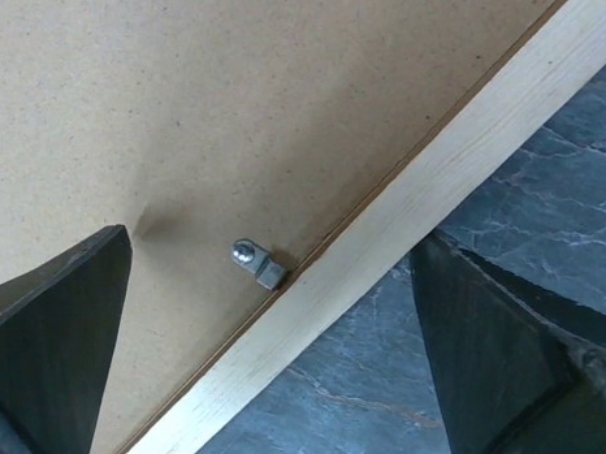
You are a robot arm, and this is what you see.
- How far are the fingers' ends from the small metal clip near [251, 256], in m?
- About 0.008m from the small metal clip near [251, 256].
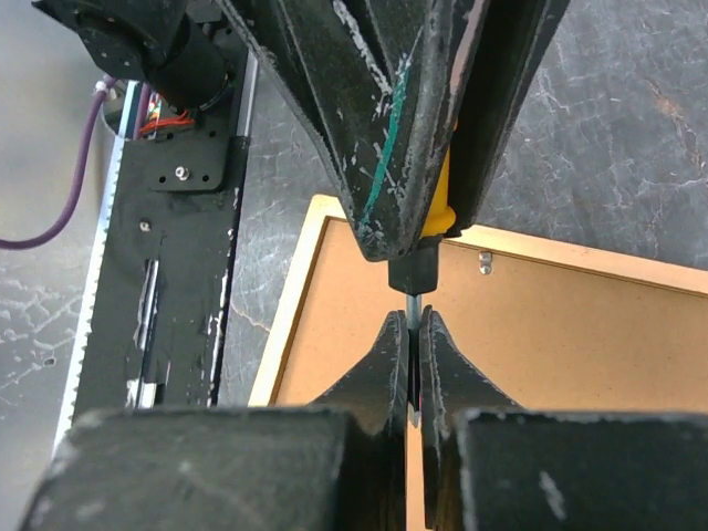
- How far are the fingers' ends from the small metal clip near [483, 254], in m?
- About 0.197m from the small metal clip near [483, 254].
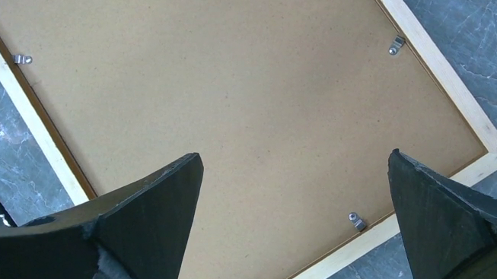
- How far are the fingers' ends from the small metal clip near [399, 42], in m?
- About 0.175m from the small metal clip near [399, 42].
